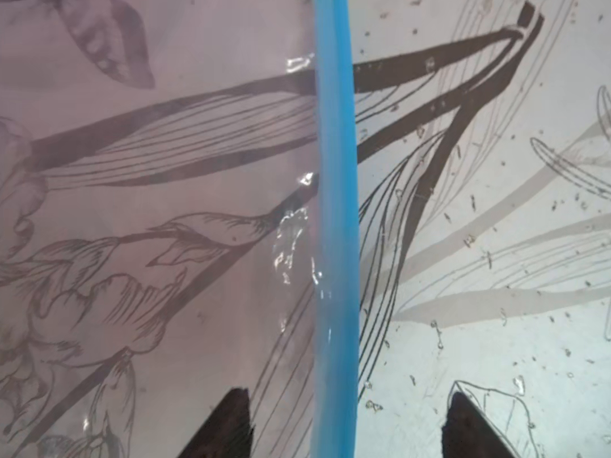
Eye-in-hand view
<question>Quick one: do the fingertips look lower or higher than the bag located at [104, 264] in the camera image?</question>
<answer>lower</answer>
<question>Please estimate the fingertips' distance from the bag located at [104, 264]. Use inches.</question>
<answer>3.9</answer>
